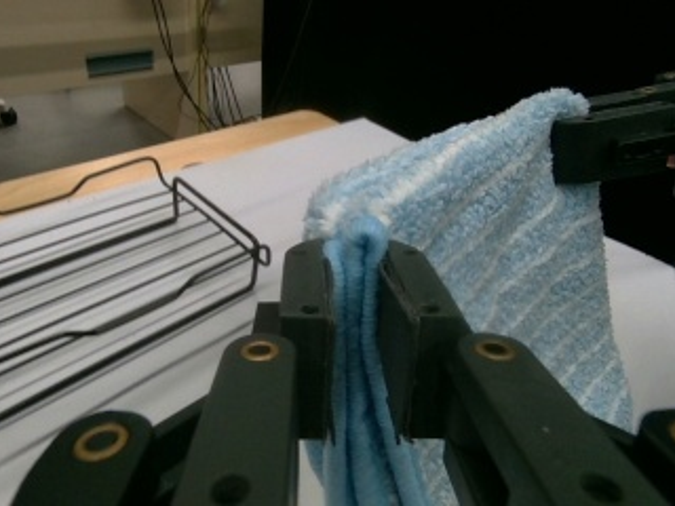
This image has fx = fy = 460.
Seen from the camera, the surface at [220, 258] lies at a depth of 14.4 inches.
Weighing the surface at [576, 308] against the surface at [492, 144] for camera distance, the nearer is the surface at [492, 144].
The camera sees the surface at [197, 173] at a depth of 18.3 inches.
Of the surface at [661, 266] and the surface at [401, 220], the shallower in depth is the surface at [401, 220].
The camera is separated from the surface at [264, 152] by 20.6 inches.
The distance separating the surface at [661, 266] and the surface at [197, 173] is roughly 18.2 inches.
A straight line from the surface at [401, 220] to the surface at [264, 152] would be 17.0 inches long.
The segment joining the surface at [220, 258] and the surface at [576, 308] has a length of 10.2 inches.
